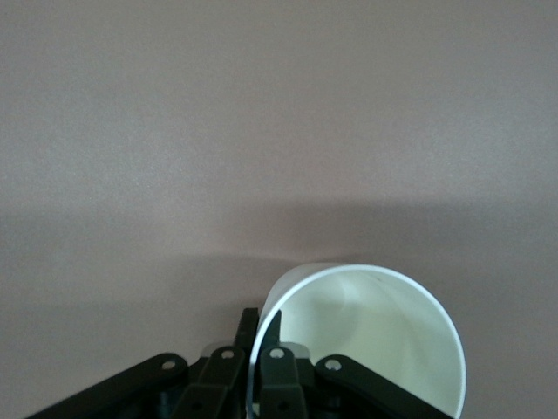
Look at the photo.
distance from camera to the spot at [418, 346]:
163 mm.
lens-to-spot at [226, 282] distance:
214 mm.
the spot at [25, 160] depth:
204 mm.
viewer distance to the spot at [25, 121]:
203 mm.
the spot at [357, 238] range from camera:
217 mm.
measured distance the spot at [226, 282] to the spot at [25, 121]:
156 mm.
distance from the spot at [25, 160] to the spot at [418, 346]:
246 mm.
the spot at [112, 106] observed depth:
205 mm.
